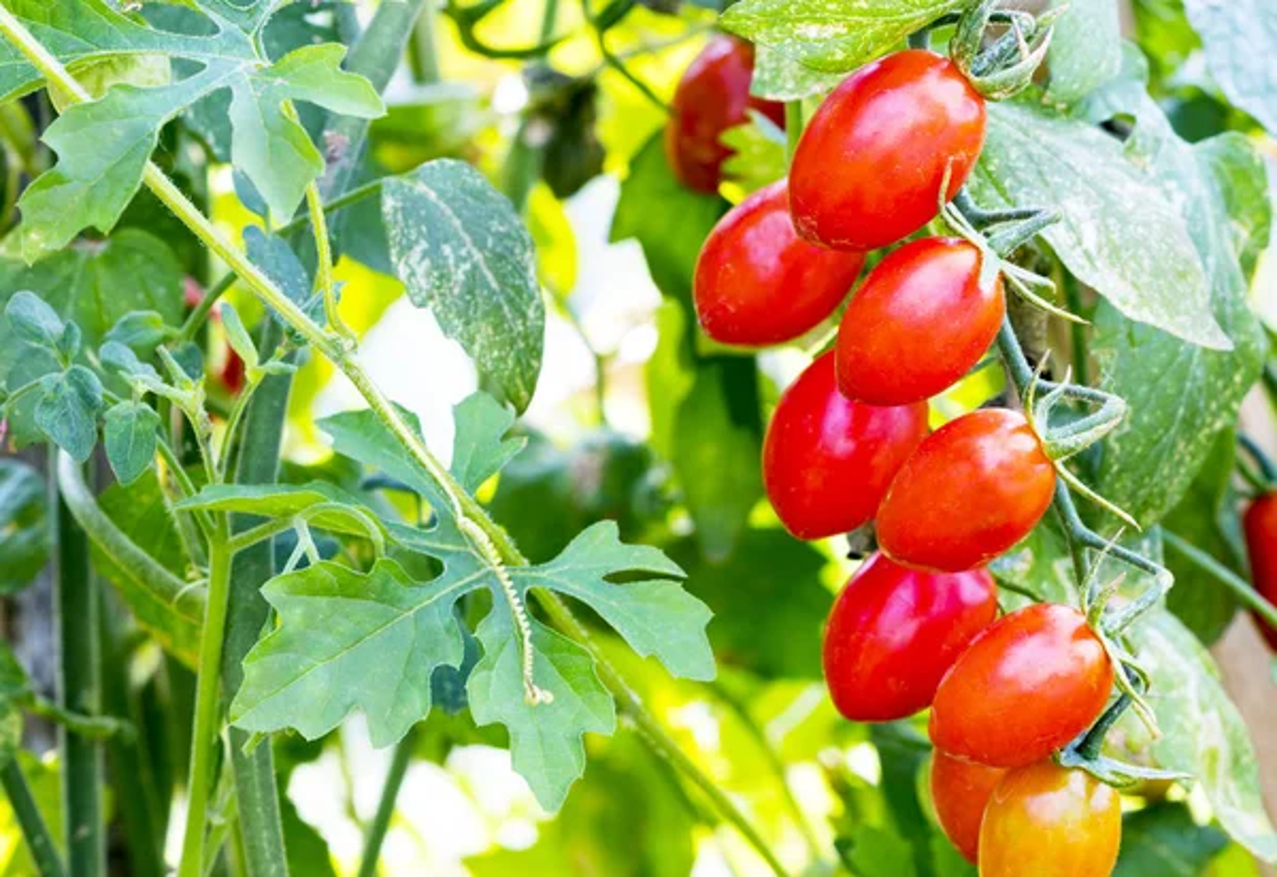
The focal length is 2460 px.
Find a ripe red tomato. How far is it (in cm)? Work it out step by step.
Position in the image: (886, 152)
Edge pixels: (805, 237), (958, 71)
Size in the image = sqrt((958 - 805)^2 + (237 - 71)^2) = 226 px
True size: about 3.8 cm
Distance from the camera = focal length * true size / size in the image = 2460 * 3.8 / 226 = 41.4 cm
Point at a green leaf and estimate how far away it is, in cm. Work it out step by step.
Position in the image: (1165, 358)
Edge pixels: (1152, 520), (1216, 137)
Size in the image = sqrt((1216 - 1152)^2 + (520 - 137)^2) = 388 px
True size: about 8.2 cm
Distance from the camera = focal length * true size / size in the image = 2460 * 8.2 / 388 = 52.0 cm
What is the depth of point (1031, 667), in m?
0.416
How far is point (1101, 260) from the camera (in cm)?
45.9
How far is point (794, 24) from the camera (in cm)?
42.2
